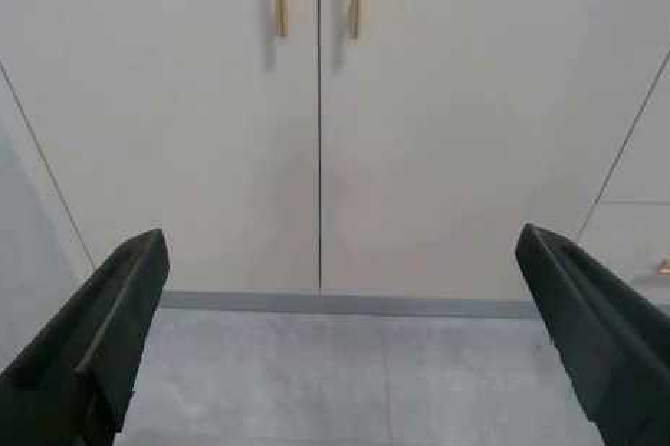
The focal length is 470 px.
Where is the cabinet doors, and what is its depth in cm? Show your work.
Location: (456, 144)
Edge pixels: (322, 149), (618, 149)
Span in the image = 618 - 322 = 296 px
Actual span ~ 40.3 cm
Depth = focal length * actual span / span in the image = 470 * 40.3 / 296 = 64.0 cm
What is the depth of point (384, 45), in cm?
54.2
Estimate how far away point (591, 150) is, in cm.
62.7
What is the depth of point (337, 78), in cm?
57.2
